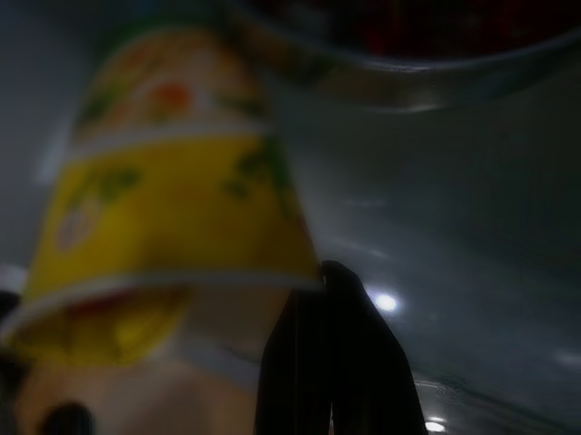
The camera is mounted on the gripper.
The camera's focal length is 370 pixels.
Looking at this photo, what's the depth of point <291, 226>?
roughly 8.5 cm
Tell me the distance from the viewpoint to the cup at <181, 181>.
roughly 7.8 cm
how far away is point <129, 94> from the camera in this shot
roughly 9.7 cm
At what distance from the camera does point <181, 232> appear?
roughly 7.1 cm
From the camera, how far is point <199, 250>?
roughly 7.0 cm
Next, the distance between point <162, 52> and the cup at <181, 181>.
roughly 5.1 cm
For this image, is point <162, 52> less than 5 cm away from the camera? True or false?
false
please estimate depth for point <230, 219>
roughly 7.5 cm
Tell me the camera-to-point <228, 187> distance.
roughly 8.0 cm
